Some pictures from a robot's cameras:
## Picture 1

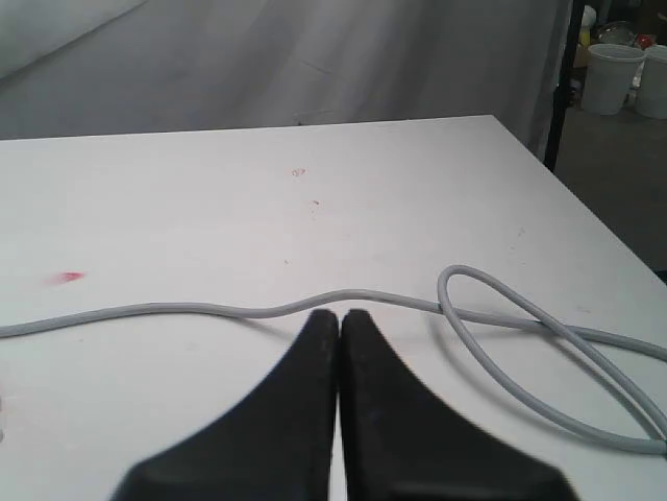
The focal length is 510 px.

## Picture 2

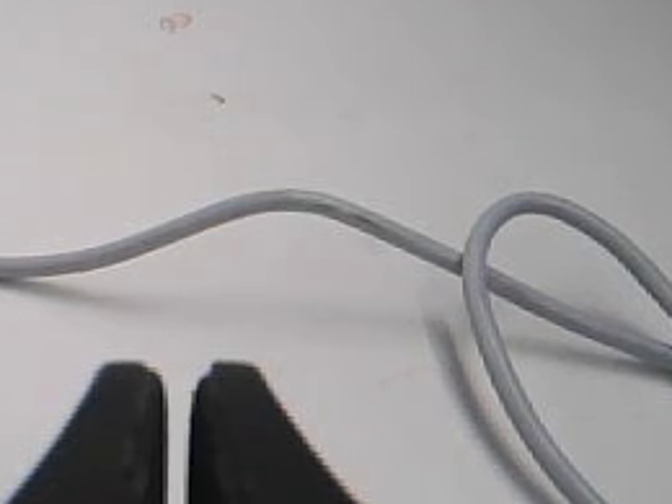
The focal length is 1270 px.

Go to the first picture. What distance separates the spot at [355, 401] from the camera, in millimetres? 80 mm.
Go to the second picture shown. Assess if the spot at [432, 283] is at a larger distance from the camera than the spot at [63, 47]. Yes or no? No.
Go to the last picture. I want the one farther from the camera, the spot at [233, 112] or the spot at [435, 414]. The spot at [233, 112].
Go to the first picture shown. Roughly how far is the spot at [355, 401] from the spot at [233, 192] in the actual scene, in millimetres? 459 mm.
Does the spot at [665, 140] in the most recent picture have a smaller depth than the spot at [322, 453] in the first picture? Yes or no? No.
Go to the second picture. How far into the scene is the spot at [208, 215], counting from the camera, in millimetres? 431 mm.
